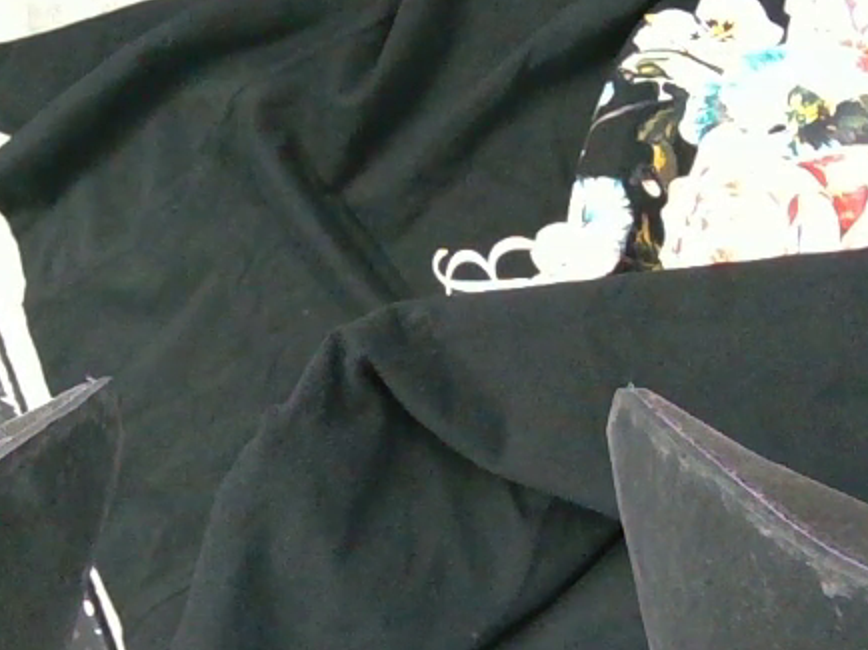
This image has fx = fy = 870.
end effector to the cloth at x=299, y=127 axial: 189 mm
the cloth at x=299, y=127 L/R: left
